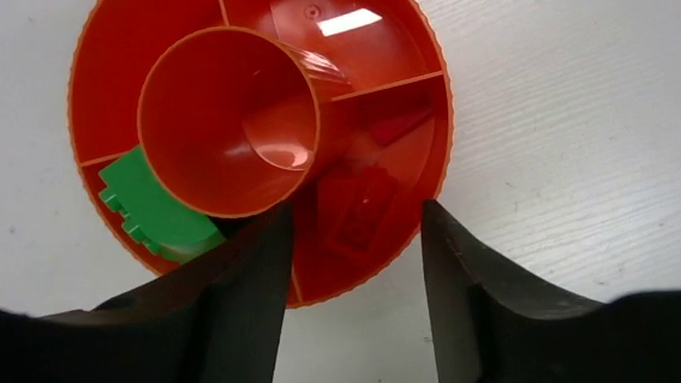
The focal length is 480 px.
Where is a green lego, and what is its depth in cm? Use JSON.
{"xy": [174, 231], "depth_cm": 16.1}
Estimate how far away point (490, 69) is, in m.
0.259
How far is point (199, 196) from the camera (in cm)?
16.3
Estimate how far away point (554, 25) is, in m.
0.253
